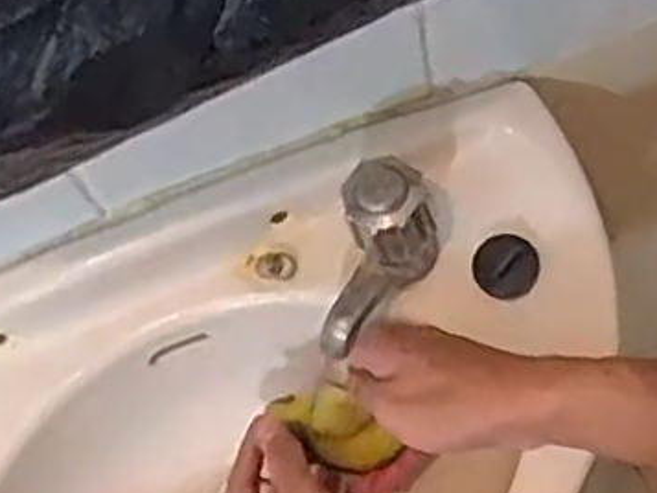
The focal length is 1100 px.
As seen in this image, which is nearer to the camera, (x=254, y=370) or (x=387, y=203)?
(x=387, y=203)

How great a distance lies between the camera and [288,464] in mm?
630

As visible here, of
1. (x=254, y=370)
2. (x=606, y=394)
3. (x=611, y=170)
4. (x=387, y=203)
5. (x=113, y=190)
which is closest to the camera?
(x=606, y=394)

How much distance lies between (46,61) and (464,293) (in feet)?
1.00

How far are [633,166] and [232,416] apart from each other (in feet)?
1.37

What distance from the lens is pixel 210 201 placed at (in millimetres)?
654

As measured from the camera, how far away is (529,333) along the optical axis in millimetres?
634

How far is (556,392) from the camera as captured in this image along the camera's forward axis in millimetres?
532

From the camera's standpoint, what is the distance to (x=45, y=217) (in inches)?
25.24

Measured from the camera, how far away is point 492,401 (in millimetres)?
553

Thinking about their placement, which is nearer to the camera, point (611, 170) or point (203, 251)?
point (203, 251)

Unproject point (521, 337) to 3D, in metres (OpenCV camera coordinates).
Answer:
(0.114, 0.054, 0.635)

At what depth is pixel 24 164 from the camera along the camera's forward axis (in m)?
0.45

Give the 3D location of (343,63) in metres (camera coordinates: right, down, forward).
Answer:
(0.010, -0.105, 0.636)

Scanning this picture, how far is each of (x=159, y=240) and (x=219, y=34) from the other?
24.8cm

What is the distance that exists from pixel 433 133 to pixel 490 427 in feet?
0.64

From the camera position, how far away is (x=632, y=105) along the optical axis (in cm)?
87.9

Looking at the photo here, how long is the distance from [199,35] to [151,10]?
20 millimetres

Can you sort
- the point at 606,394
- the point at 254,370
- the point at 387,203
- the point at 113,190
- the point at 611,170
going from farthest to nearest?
1. the point at 611,170
2. the point at 254,370
3. the point at 113,190
4. the point at 387,203
5. the point at 606,394

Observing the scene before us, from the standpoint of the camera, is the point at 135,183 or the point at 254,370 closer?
the point at 135,183

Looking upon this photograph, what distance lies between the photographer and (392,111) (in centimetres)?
65.4

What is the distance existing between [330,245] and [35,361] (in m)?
0.18

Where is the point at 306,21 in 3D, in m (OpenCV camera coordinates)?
(-0.007, -0.086, 0.429)
